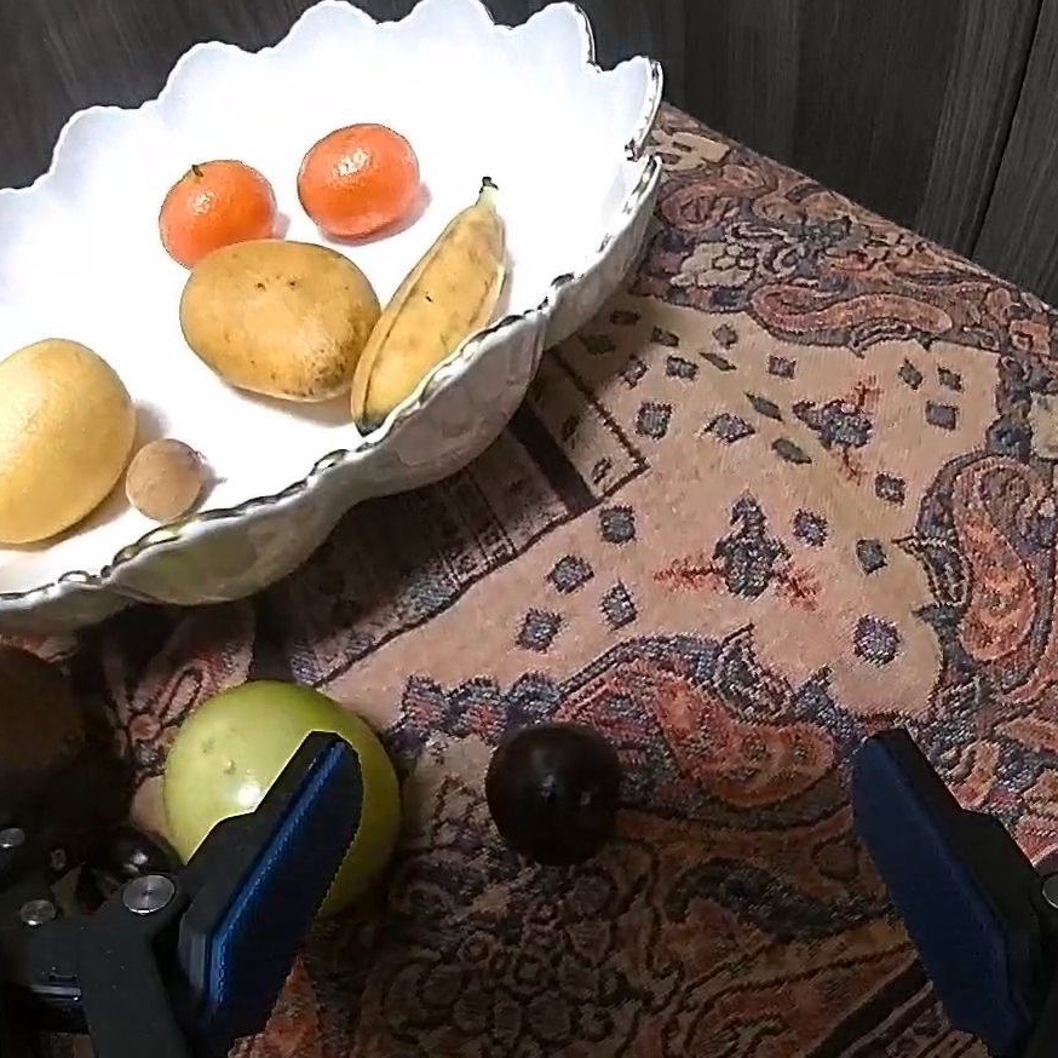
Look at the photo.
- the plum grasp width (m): 0.026
